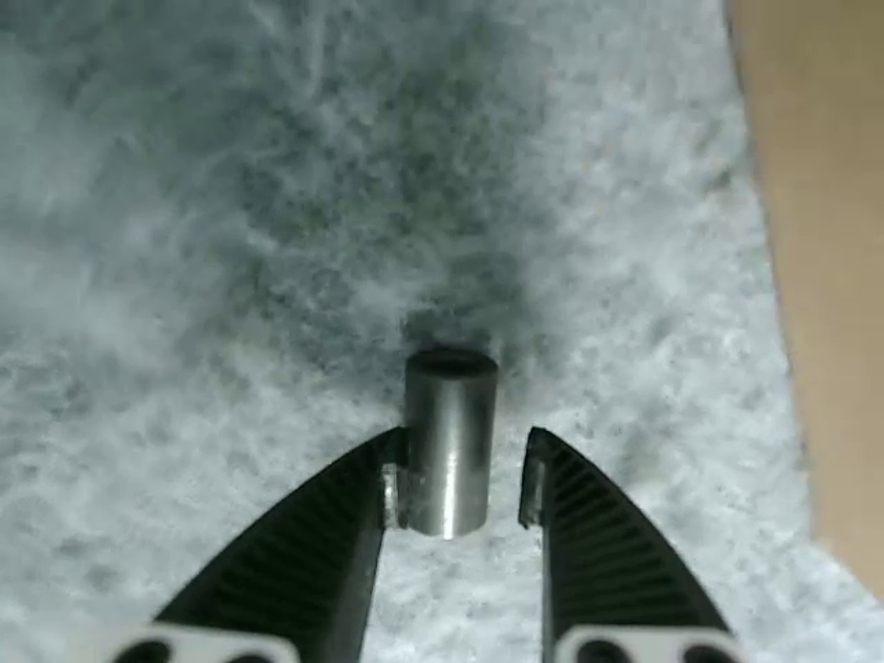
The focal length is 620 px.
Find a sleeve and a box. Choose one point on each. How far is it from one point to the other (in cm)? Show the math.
Sleeve: pixel (449, 415), depth ≈ 11.3 cm
Box: pixel (817, 276), depth ≈ 11.7 cm
Gap across the image ≈ 7.3 cm
Depth gap = 11.7 - 11.3 = 0.4 cm
Total distance = √(gap across the image² + depth gap²) = √(7.3² + 0.4²) = 7.3 cm
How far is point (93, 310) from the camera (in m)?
0.113
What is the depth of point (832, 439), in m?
0.133
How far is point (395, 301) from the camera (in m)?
0.122
